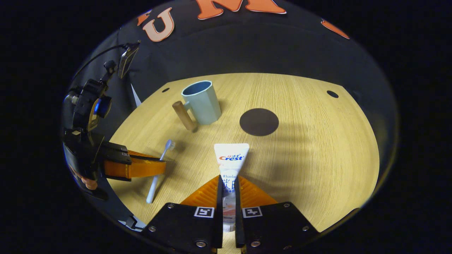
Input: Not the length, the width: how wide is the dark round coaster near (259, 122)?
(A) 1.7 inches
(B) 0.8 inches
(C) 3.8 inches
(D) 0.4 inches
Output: (C)
